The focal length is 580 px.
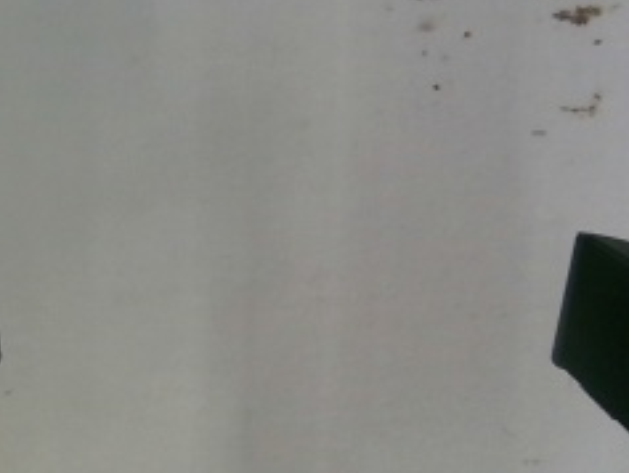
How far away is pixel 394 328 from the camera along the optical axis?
22.8 cm

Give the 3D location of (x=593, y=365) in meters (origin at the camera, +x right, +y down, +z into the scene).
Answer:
(0.042, 0.020, 0.098)

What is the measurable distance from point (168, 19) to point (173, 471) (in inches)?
6.82

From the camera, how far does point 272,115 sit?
0.212 metres

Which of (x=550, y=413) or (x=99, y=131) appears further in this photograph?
(x=550, y=413)

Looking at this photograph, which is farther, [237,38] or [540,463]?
[540,463]

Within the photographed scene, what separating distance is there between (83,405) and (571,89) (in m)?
0.218

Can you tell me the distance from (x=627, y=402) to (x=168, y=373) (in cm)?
16.5

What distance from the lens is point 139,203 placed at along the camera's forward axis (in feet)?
0.687

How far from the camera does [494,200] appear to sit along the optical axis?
22.7 cm

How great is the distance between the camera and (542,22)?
22.1cm

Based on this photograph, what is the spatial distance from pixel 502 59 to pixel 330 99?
0.064 m

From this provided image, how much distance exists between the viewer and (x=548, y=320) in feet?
0.772

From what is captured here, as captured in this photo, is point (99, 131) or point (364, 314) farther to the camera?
point (364, 314)

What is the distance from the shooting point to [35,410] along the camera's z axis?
0.213 meters

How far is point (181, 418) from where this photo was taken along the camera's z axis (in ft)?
0.727

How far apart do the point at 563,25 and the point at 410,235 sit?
0.093m

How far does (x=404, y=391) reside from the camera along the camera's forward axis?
23.2 centimetres

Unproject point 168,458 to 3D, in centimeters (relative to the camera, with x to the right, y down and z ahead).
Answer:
(-5.8, 8.7, 22.3)

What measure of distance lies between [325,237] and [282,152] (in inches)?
1.40

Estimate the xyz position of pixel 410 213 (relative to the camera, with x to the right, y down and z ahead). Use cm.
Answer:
(3.4, -0.9, 22.3)
